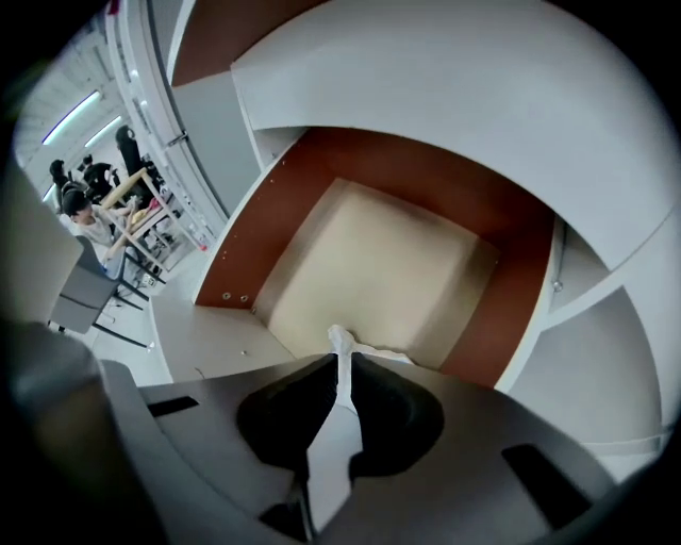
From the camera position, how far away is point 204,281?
171 millimetres

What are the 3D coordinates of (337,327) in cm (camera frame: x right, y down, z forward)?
(-0.7, 7.2, 20.7)

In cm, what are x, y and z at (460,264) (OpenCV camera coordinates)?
(16.4, -1.2, 19.8)

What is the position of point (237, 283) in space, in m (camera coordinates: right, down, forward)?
(-0.156, 0.016, 0.216)

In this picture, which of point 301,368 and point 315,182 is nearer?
point 301,368

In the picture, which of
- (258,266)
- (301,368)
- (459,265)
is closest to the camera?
(301,368)

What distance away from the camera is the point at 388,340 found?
20.7 centimetres

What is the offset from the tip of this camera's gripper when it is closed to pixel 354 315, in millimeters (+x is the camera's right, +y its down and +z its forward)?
(24, 7, 118)

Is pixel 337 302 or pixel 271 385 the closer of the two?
pixel 271 385

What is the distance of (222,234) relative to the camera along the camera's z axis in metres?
0.17

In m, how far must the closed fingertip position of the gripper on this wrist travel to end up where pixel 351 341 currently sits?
0.11

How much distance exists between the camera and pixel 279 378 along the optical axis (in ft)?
0.22

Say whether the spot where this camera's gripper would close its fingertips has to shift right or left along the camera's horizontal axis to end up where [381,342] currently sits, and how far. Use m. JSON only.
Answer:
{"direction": "right", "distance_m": 0.059}

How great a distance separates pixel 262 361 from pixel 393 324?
17.9cm

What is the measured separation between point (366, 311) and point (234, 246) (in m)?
0.20

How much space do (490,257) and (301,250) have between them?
286mm

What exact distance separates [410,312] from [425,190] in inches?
6.36

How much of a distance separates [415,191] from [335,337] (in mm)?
222

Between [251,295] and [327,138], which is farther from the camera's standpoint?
[251,295]

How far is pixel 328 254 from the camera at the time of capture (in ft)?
0.82

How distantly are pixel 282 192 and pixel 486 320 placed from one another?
29.4 centimetres

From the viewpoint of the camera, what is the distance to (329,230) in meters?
0.26

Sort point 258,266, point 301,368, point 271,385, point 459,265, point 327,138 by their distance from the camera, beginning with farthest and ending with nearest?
1. point 258,266
2. point 459,265
3. point 327,138
4. point 301,368
5. point 271,385

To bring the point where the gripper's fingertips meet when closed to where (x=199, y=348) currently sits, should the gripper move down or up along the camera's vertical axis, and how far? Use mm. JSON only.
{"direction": "down", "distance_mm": 27}

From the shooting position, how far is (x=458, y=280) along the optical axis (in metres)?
0.20

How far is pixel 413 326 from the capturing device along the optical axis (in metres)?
0.20

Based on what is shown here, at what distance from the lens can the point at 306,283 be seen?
0.25 metres
